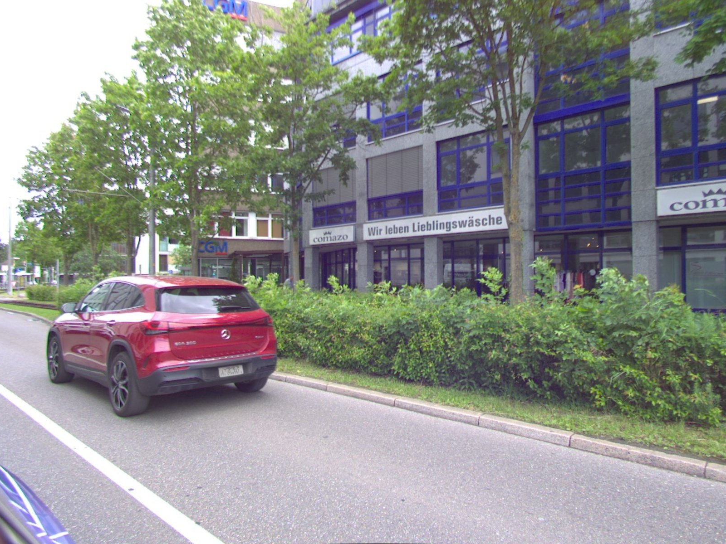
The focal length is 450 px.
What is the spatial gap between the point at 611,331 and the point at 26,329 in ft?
60.5

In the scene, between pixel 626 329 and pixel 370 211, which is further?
pixel 370 211

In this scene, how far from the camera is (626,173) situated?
13618 millimetres

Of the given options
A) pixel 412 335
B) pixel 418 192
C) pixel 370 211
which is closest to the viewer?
pixel 412 335

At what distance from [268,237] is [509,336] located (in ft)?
98.2

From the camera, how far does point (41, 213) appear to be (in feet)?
121

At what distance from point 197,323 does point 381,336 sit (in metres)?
2.97

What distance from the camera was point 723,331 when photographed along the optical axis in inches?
162

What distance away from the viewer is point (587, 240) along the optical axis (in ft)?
58.8

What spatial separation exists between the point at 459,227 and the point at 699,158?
745 cm

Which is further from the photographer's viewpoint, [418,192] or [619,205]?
[418,192]

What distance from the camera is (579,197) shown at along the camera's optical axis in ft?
47.8

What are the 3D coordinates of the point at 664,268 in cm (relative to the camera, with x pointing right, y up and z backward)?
(1001, 11, -1463)

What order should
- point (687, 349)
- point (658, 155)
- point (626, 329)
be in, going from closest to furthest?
point (687, 349)
point (626, 329)
point (658, 155)

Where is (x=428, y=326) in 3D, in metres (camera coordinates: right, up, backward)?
(0.87, -0.70, -6.01)

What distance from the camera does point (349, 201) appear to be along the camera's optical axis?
21.1 m

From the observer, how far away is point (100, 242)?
3760 centimetres

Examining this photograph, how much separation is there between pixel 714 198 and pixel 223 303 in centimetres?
1275

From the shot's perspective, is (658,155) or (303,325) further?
(658,155)

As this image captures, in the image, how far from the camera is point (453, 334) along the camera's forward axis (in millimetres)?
6087

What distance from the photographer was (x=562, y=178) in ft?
48.9

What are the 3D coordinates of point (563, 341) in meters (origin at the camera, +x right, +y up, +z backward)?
(2.19, -0.74, -4.85)

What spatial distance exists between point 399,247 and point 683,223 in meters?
11.7
